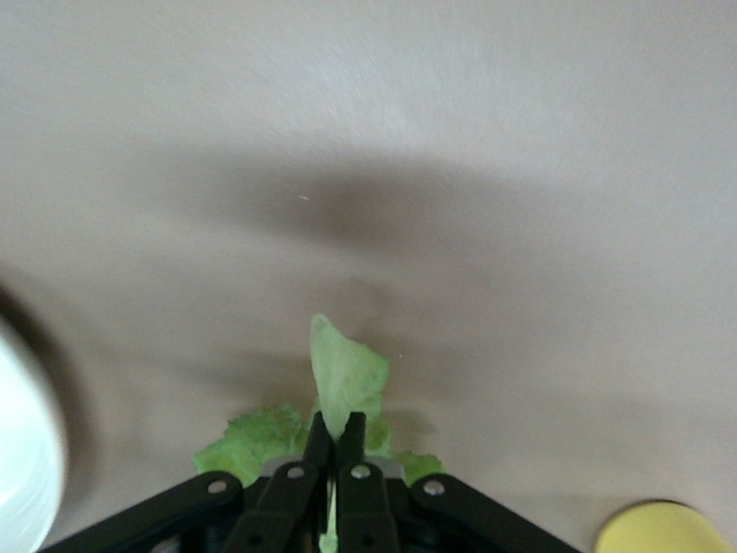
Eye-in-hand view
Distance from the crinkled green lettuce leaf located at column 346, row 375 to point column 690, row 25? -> Roughly 19.1 centimeters
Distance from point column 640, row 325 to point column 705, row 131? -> Roughly 8.8 centimeters
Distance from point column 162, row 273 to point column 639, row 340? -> Roughly 22.9 centimeters
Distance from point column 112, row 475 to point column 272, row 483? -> Roughly 18.1 centimeters
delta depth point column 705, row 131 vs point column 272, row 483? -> Roughly 7.2 centimeters
